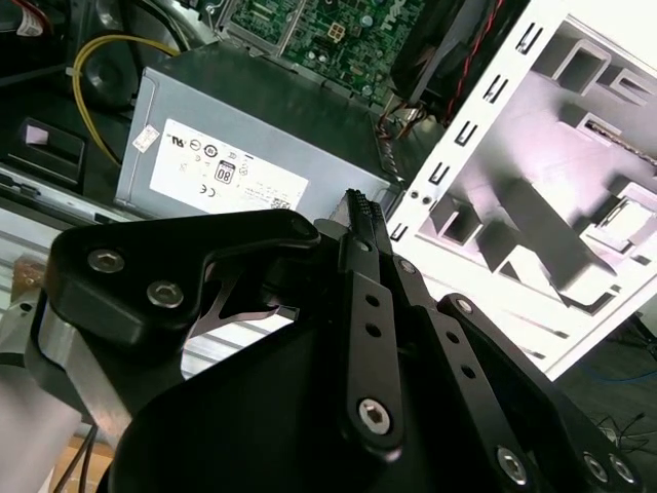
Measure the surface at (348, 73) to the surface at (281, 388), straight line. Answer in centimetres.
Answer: Close to 29.6 centimetres.
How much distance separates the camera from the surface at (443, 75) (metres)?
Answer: Approximately 0.186 metres.
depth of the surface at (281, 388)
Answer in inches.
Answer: That's 2.8 inches.
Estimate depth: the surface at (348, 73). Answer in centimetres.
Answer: Estimated at 31.9 centimetres.
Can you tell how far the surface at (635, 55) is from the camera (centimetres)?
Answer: Looks like 30.7 centimetres.
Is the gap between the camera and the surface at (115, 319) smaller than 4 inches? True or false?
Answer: True.
